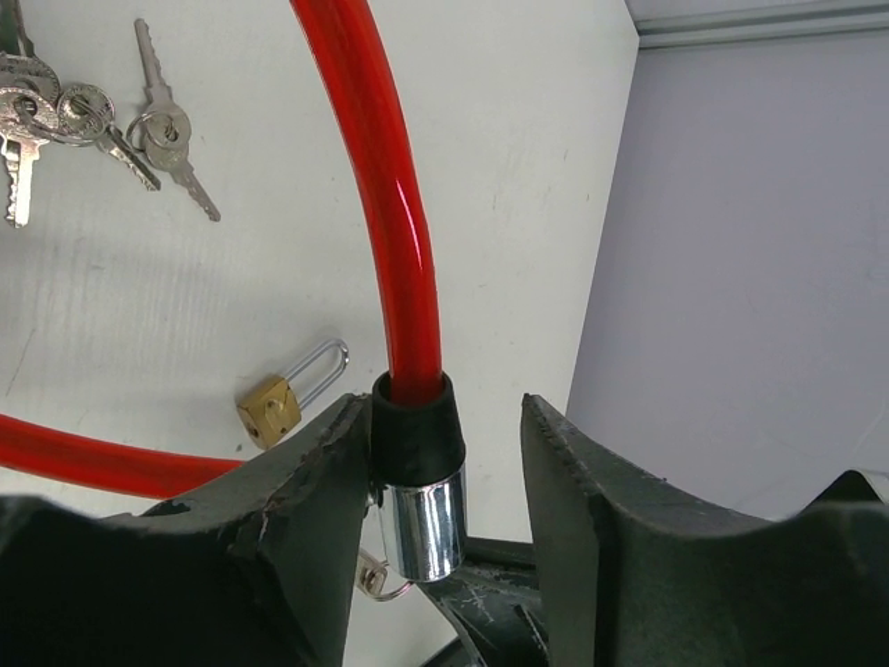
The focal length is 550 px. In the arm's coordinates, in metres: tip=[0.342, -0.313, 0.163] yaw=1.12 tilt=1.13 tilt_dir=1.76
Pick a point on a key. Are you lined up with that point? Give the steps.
Key: pixel (85, 104)
Where the gripper would land, going straight down: (143, 328)
Offset right in the image ~ -0.010 m
Offset up in the image ~ 0.083 m
Image right, in the arm's axes = (cos(yaw), sin(yaw)) = (cos(1.12), sin(1.12)) = (0.436, 0.900)
Image up, in the arm's axes = (-sin(yaw), cos(yaw)) = (-0.900, 0.436)
Move = offset right * image right + offset up * image up = -0.010 * (0.436, 0.900) + 0.083 * (-0.900, 0.436) = (-0.079, 0.027) m
Goal = tip + move = (0.342, -0.313) + (-0.079, 0.027) = (0.263, -0.286) m
Distance to move = sqrt((-0.079)**2 + 0.027**2) = 0.083 m
Lined up (within 0.02 m)? 0.083 >= 0.02, so no
